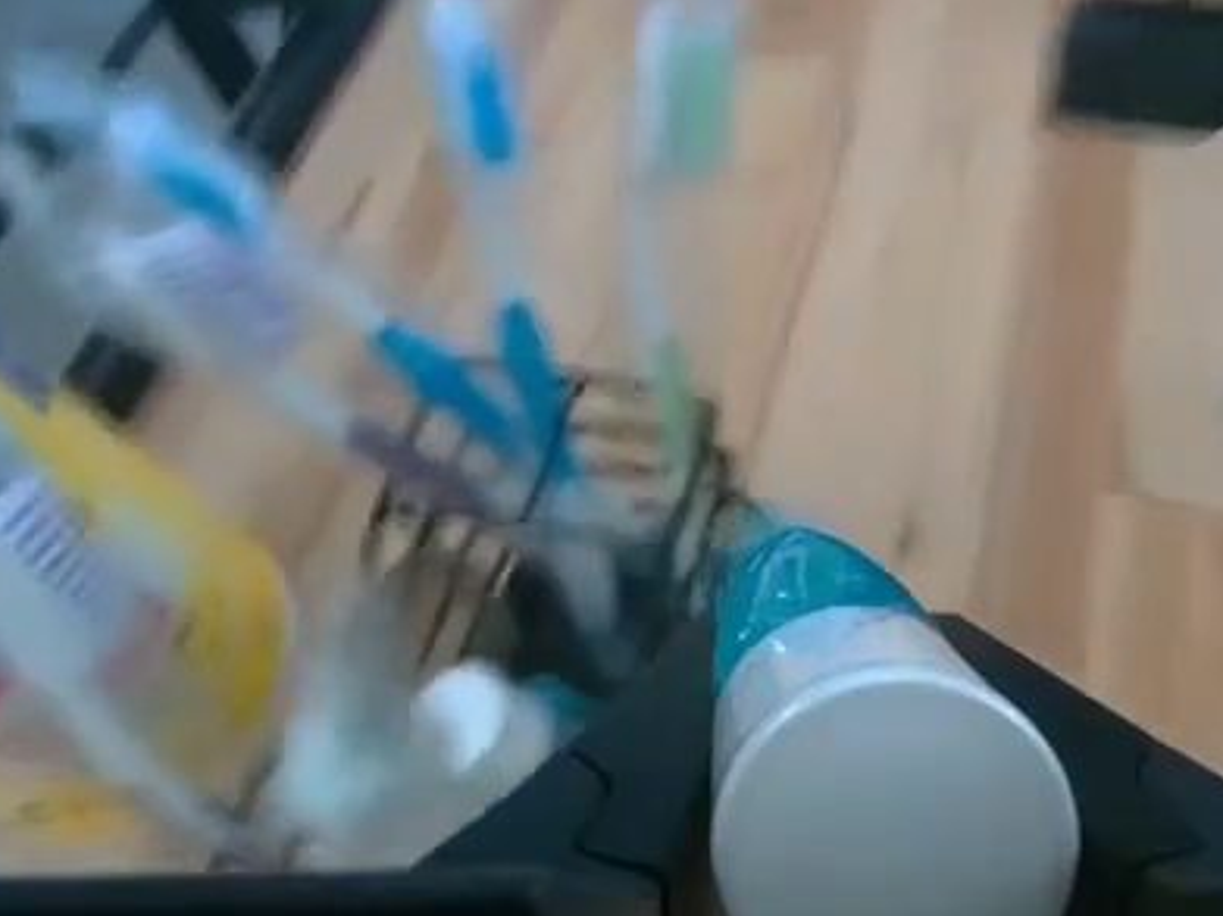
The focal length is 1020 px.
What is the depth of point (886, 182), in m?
0.393
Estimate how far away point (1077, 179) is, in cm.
38.1
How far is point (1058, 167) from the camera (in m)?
0.385
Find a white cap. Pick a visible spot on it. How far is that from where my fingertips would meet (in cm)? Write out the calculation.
Where the fingertips would meet: pixel (835, 647), depth ≈ 11.0 cm
White cap: pixel (899, 833), depth ≈ 6.4 cm
Ahead = object depth − fingertip depth = 6.4 − 11.0 = -4.6 cm
Right of the fingertips ≈ 0.0 cm
Down from the fingertips ≈ 0.4 cm
Straight-line distance = √(ahead² + right² + down²) = √((-4.6)² + 0.0² + 0.4²) = 4.6 cm
